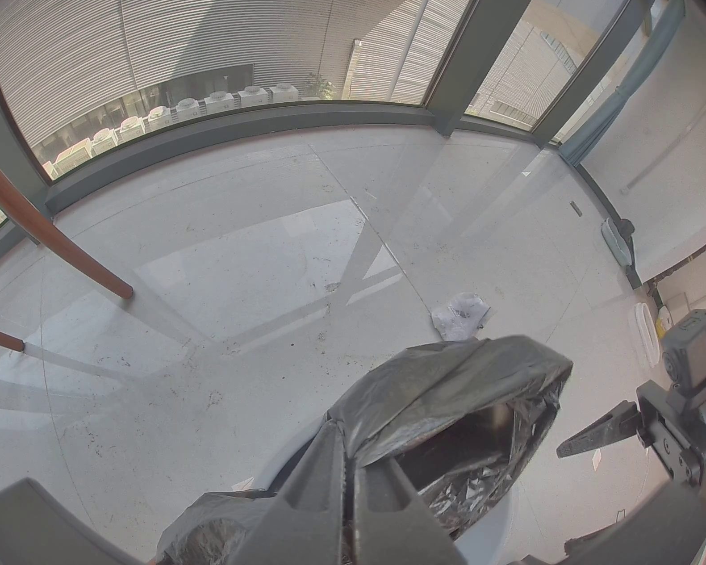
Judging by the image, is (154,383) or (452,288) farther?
(452,288)

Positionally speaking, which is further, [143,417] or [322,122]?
[322,122]

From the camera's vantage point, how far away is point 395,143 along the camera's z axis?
76.4 centimetres

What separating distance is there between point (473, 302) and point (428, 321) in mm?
101

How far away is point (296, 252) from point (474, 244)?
1.604 feet

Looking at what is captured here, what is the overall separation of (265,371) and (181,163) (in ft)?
1.935

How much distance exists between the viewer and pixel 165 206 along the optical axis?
427 millimetres

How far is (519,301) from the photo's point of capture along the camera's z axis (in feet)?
1.887

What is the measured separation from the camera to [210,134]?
0.508m

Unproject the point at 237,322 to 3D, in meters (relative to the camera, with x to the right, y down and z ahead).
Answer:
(-0.200, 0.067, 0.367)

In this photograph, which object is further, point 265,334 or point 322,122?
point 322,122

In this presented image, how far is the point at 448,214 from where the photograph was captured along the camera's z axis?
64.7 centimetres

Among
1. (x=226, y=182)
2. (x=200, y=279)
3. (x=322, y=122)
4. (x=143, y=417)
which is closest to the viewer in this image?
(x=143, y=417)

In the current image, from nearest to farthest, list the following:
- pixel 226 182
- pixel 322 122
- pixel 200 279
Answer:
pixel 200 279, pixel 226 182, pixel 322 122

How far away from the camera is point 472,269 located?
1.875ft

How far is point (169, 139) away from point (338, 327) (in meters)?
0.656

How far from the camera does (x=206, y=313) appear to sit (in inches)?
14.08

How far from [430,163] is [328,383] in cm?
78.4

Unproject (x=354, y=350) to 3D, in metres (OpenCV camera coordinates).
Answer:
(0.004, 0.121, 0.399)

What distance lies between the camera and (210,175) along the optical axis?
496 millimetres

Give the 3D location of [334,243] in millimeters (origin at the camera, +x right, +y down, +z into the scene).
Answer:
(-39, -85, 493)

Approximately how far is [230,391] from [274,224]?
342 mm

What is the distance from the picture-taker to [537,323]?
1.847 ft
